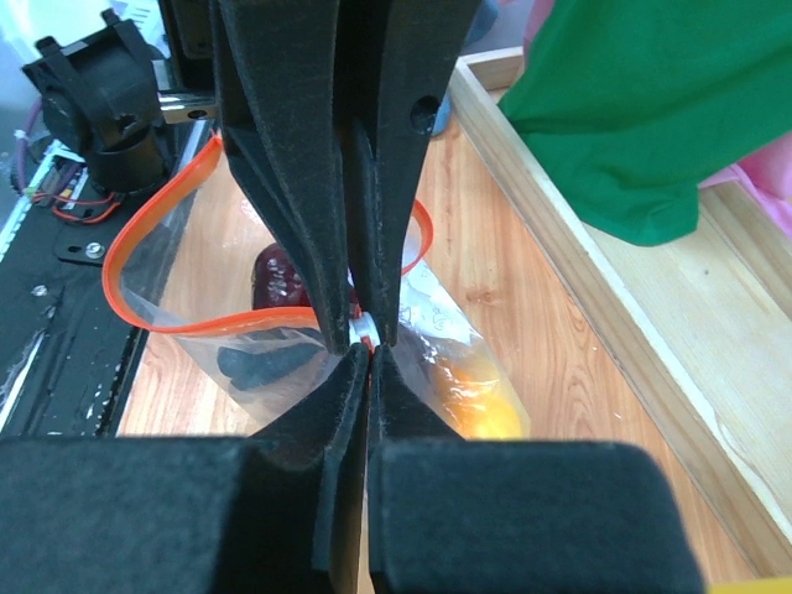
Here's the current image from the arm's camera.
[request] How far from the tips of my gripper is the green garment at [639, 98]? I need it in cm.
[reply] 42.2 centimeters
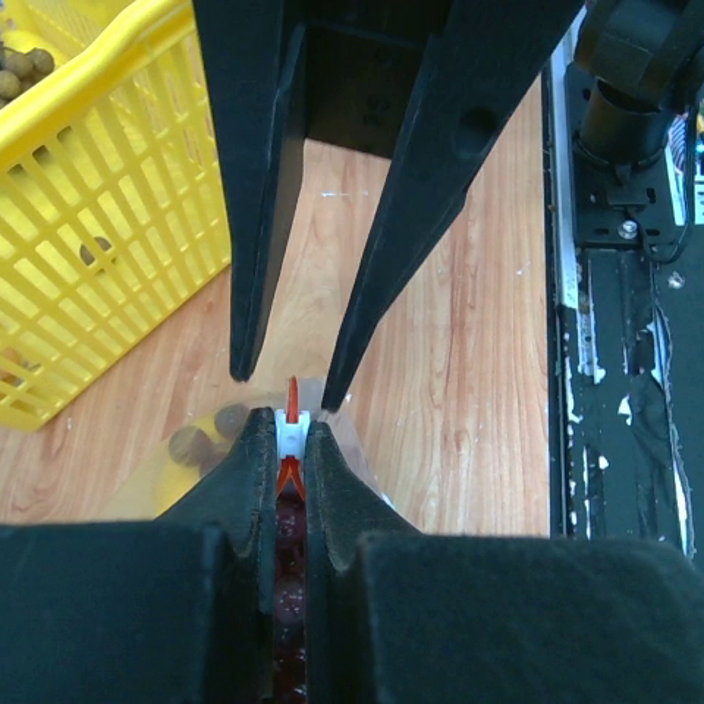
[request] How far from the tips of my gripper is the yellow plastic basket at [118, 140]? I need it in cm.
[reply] 22.3 centimeters
